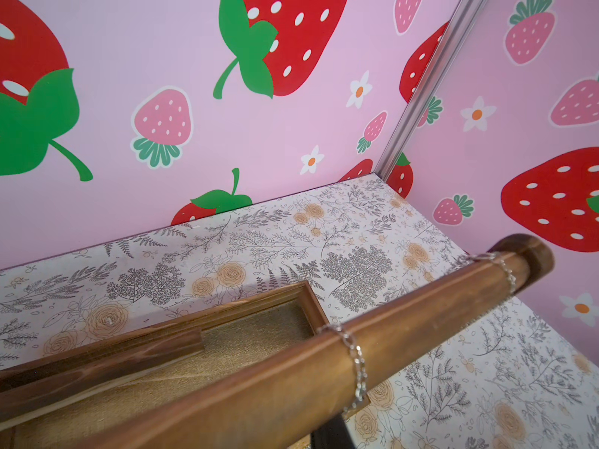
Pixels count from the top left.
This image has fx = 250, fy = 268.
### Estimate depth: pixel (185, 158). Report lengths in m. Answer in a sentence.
The camera sees pixel (185, 158) at a depth of 0.349 metres.

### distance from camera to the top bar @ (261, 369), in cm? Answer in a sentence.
From the lens, the top bar @ (261, 369) is about 5.3 centimetres away.

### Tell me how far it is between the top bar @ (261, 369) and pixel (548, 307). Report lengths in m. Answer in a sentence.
The distance from the top bar @ (261, 369) to pixel (548, 307) is 0.674 metres.

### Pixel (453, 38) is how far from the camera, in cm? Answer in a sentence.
From the lens, pixel (453, 38) is about 49.2 centimetres away.

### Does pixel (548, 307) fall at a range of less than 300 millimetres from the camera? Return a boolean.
false

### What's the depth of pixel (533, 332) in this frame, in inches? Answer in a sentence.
The camera sees pixel (533, 332) at a depth of 16.2 inches.

